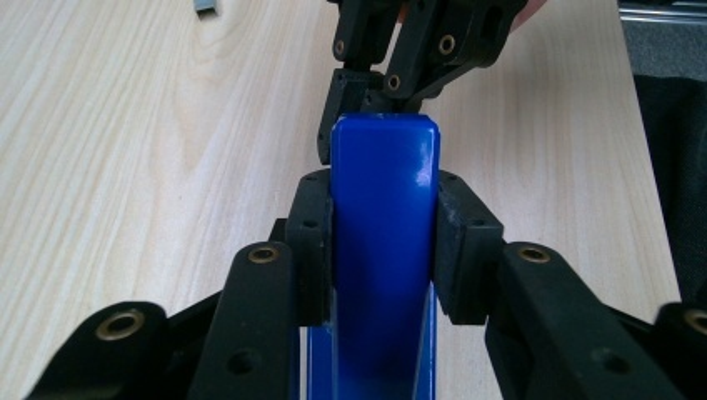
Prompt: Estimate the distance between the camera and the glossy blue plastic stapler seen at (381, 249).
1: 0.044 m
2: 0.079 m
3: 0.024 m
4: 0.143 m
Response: 2

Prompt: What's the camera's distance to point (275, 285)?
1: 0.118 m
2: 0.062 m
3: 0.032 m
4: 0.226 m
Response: 2

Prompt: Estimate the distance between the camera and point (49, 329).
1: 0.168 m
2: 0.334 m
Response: 1

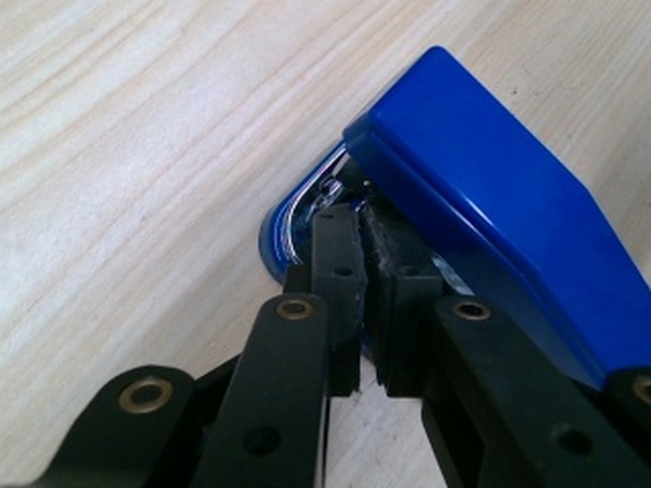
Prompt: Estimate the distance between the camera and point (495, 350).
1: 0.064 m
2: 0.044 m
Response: 1

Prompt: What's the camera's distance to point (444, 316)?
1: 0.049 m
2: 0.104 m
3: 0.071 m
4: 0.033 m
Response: 3

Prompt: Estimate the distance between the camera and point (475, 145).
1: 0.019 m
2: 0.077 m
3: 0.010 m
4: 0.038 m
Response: 2

